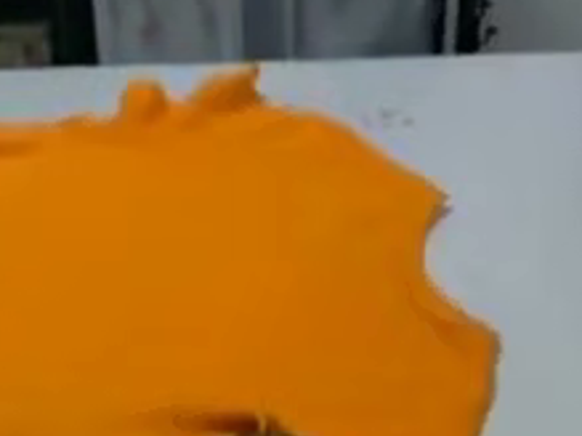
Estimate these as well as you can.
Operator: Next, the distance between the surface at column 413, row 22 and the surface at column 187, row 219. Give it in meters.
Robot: The straight-line distance between the surface at column 413, row 22 and the surface at column 187, row 219 is 1.759 m.
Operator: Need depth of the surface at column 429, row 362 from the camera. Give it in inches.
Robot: The surface at column 429, row 362 has a depth from the camera of 14.6 in.
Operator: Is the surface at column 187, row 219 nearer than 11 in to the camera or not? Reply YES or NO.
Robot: NO
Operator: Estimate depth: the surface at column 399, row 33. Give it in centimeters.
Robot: Measured from the camera, the surface at column 399, row 33 is 216.4 cm away.
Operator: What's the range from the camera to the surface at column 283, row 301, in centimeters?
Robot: The surface at column 283, row 301 has a depth from the camera of 41.6 cm.
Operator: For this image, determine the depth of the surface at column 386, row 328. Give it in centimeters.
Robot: From the viewpoint of this photo, the surface at column 386, row 328 is 39.5 cm away.
